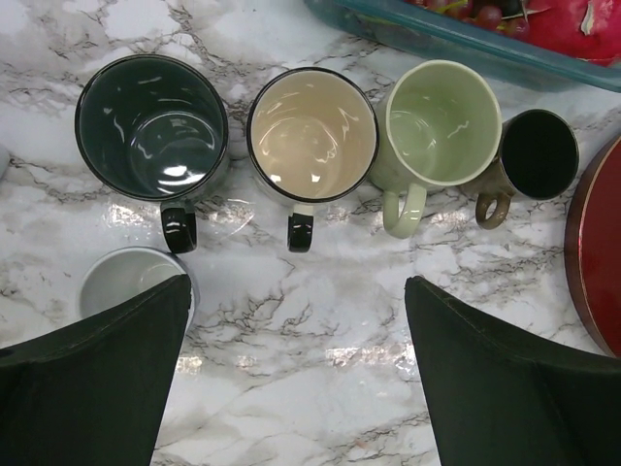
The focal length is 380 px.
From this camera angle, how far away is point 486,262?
36.3 centimetres

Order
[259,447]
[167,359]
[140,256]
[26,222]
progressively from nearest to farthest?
[167,359] → [140,256] → [26,222] → [259,447]

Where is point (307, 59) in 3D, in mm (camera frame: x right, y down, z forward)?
(-5, -158, 336)

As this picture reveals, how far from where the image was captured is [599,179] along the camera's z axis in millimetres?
377

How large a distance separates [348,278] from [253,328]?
0.09 m

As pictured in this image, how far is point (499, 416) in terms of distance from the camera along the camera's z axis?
0.07 m

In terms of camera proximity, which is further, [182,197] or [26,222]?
[26,222]

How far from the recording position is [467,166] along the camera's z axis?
283 mm

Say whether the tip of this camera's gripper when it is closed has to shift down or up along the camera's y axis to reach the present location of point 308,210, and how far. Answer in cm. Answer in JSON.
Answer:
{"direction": "up", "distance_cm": 3.7}

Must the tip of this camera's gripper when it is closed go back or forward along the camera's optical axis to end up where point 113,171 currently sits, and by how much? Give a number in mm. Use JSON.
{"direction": "forward", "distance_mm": 97}

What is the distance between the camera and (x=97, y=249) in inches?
12.06

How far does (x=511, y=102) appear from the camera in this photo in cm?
36.9

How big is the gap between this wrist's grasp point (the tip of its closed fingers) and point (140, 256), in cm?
13.4

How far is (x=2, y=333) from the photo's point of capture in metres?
0.29

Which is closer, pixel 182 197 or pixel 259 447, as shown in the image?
pixel 182 197

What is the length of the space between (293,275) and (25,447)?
268mm

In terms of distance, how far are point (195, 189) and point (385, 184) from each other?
0.507 feet

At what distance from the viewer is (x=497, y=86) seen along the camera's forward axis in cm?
36.6

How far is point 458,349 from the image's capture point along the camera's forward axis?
9.6 cm

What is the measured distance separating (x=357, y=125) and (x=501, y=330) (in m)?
0.21

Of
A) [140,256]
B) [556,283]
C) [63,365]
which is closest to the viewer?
[63,365]

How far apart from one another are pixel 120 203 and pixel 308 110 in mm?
171

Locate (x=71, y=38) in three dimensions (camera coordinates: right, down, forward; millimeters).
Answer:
(-196, -161, 304)

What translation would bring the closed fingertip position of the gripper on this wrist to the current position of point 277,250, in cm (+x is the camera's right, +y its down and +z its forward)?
(-2.5, -0.7, 18.1)

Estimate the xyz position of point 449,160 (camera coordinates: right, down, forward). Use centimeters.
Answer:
(11.6, -6.5, 32.1)

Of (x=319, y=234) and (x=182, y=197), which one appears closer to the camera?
(x=182, y=197)

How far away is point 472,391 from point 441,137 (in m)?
0.29
